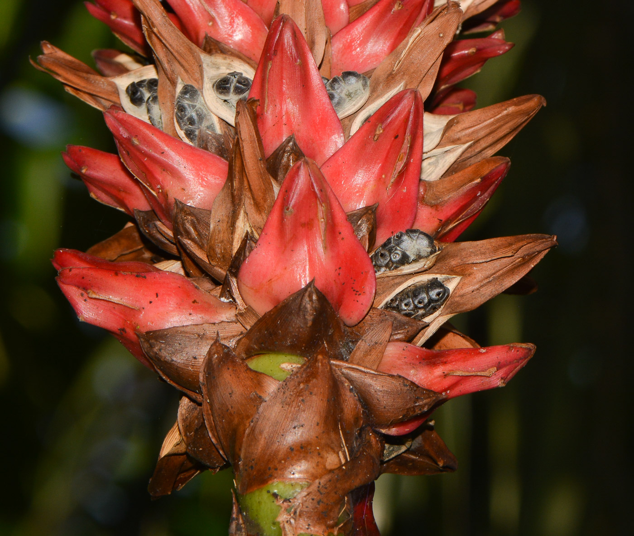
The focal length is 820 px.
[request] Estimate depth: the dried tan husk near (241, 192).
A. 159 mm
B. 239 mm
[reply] A
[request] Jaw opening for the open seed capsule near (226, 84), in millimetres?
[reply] 10 mm
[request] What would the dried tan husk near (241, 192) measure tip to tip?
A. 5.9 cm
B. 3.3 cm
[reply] B
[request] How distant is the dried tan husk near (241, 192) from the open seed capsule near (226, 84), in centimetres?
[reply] 2.8 cm
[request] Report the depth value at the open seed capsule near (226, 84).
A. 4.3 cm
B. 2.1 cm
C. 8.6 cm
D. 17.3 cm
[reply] D
